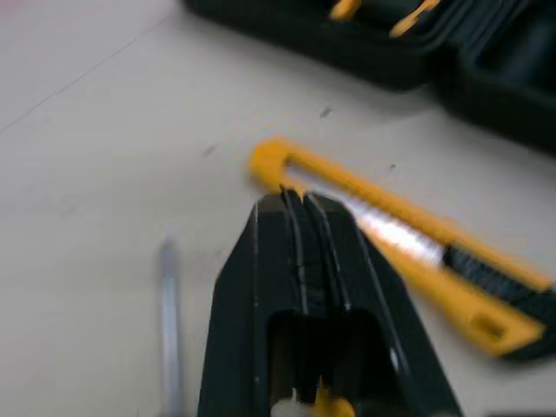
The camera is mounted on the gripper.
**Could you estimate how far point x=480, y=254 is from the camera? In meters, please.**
0.126m

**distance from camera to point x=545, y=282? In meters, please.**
0.120m

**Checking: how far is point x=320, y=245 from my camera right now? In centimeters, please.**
6.7cm

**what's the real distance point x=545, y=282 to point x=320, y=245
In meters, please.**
0.104m

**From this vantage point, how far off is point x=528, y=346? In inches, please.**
4.4in

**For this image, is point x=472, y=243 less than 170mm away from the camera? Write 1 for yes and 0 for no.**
1

